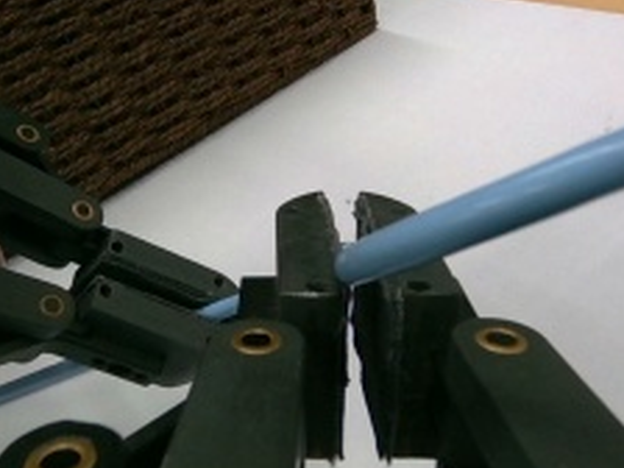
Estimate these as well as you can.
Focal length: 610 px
The distance between the lens and the basket at pixel [174, 1] is 11.4 inches.
The distance between the lens and pixel [536, 82] is 11.7 inches.
The distance between the lens and pixel [165, 129] is 12.4 inches.
